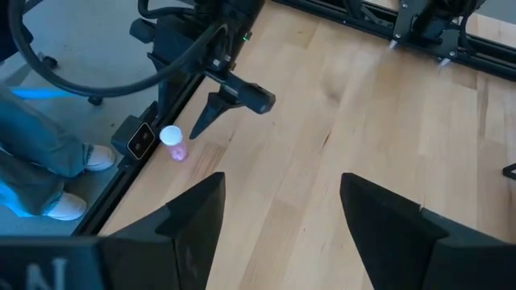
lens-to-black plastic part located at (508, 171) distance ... 41.0 centimetres
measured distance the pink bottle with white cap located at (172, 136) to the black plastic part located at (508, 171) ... 51.6 centimetres
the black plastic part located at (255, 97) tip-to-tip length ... 4.0 centimetres
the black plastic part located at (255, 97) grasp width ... 2.5 centimetres
